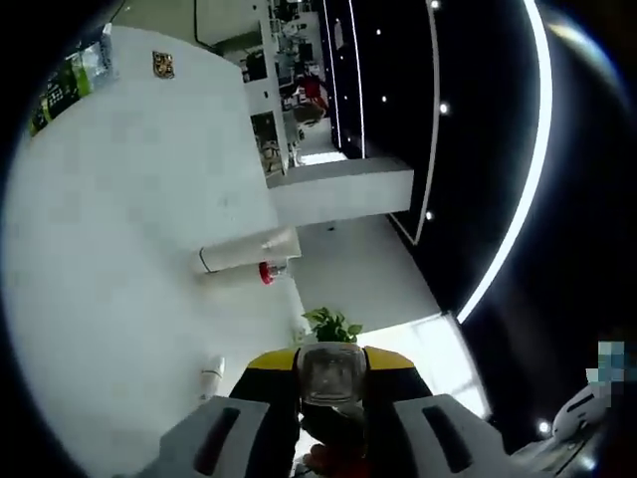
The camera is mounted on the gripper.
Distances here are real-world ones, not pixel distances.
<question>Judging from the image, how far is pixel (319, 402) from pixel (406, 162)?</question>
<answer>~10.9 ft.</answer>
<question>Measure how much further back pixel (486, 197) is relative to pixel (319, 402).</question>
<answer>~5.7 ft.</answer>
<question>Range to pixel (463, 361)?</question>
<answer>~6.5 ft.</answer>
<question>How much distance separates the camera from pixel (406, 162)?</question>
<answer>~9.3 ft.</answer>
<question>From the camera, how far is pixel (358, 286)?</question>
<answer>~9.6 ft.</answer>
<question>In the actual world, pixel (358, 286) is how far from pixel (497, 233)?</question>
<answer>~6.5 ft.</answer>
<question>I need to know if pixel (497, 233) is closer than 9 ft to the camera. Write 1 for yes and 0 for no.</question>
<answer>1</answer>
